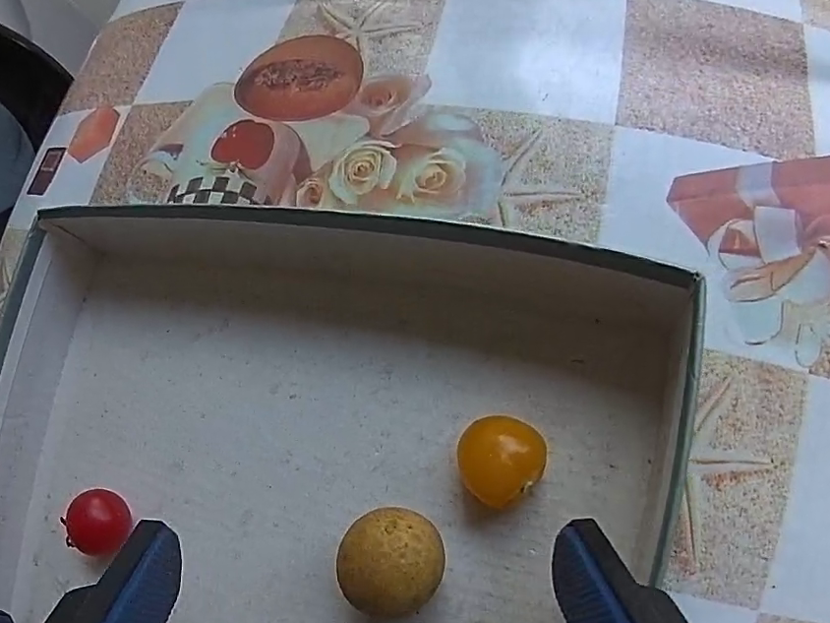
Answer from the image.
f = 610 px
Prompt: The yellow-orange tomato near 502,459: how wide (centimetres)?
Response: 2.2 cm

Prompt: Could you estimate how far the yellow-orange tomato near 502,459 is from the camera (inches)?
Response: 5.3 in

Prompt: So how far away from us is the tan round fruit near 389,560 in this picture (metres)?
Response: 0.132 m

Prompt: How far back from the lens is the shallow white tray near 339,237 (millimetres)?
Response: 155 mm

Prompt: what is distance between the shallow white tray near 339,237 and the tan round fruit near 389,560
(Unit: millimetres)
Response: 82 mm

